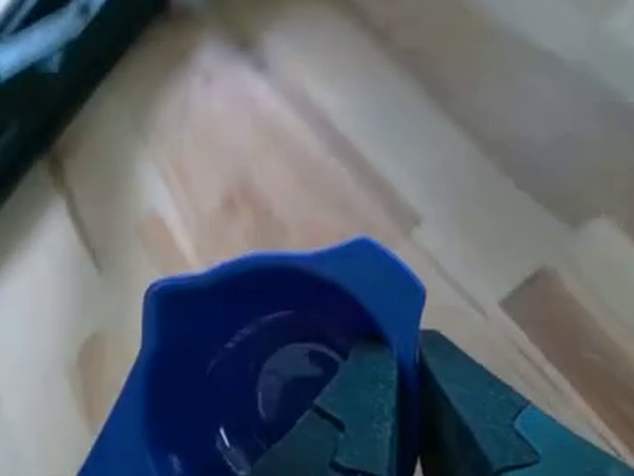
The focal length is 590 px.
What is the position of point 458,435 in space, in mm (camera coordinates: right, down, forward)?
(17, 24, 70)

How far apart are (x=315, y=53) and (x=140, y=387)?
0.18 metres

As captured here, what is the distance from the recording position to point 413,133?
0.22 m

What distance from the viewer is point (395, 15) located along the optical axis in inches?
9.33

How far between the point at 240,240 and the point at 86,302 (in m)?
0.09

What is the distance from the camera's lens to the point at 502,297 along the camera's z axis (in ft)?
0.64

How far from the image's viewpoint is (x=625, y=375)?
0.565 feet

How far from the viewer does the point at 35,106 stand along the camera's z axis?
307mm

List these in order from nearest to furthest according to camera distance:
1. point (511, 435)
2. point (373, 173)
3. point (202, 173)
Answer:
point (511, 435) < point (373, 173) < point (202, 173)

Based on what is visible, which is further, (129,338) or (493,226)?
(129,338)

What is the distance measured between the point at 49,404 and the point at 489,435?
0.28 metres

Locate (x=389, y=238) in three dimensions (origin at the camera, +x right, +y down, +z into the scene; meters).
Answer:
(0.028, 0.000, 0.219)

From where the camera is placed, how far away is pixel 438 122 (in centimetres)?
21.9

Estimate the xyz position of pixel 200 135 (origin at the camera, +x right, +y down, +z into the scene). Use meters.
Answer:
(-0.053, -0.047, 0.275)

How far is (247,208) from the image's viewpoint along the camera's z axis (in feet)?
0.83

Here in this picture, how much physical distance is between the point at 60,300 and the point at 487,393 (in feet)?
0.88

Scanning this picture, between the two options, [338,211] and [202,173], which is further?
[202,173]

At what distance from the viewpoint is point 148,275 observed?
275mm

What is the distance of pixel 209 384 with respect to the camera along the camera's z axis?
4.59 inches

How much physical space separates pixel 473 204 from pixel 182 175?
0.14 meters

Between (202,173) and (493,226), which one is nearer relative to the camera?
(493,226)

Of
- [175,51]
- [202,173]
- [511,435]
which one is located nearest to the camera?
[511,435]

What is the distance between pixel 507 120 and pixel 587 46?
1.41 inches
